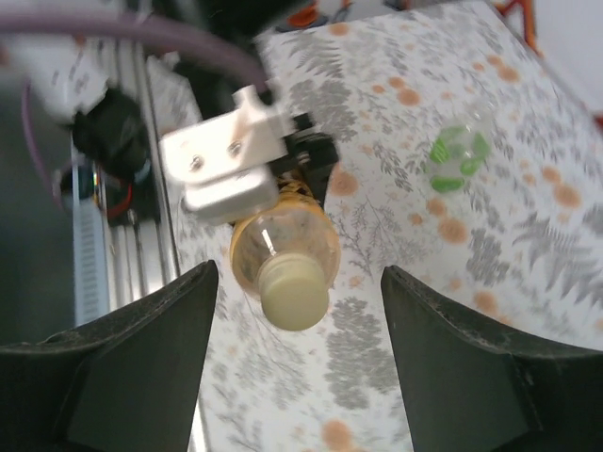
- Is distance camera to the floral mat located at (405, 221) smaller than 1 meter? (Y/N)
- Y
- For this image, determine the depth of the pale yellow-green cap located at (294, 292). In m, please.
- 0.159 meters from the camera.
- What is the depth value of the point at (355, 158)? In m, please.
- That's 0.583 meters.
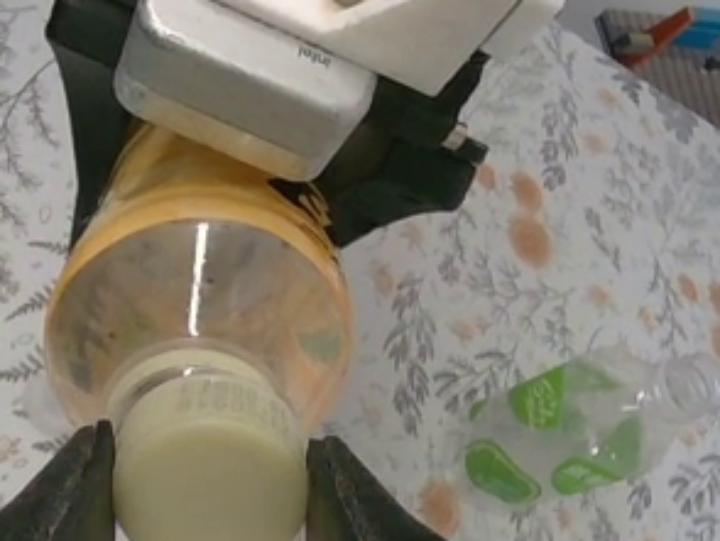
- Is distance camera to the point at (50, 204) smaller than 0.4 meters? (Y/N)
- N
- For this image, determine the depth of the pale cap located at (206, 481). In m, please.
- 0.138 meters from the camera.
- What is the depth value of the amber bottle located at (202, 302)? In m, please.
- That's 0.171 meters.
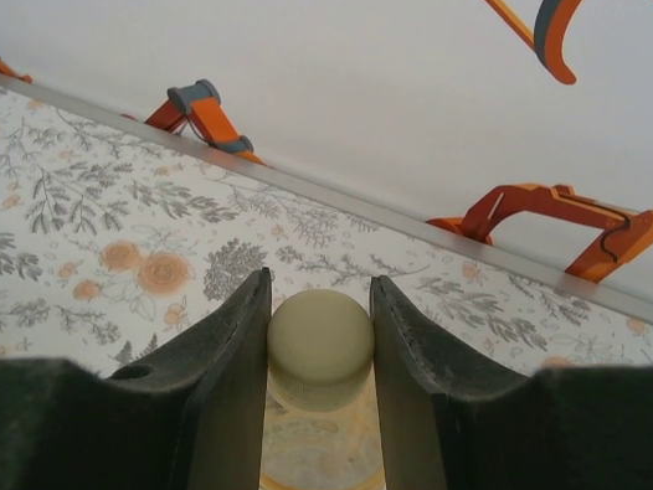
- Is distance camera to the aluminium rail located at (448, 242) smaller than 0.7 meters? (Y/N)
- Y
- For this image, determine the depth of the pale yellow-green bottle cap located at (320, 336). In m, please.
- 0.128 meters from the camera.
- What is the depth value of the point at (392, 254)? In m, please.
- That's 0.426 meters.
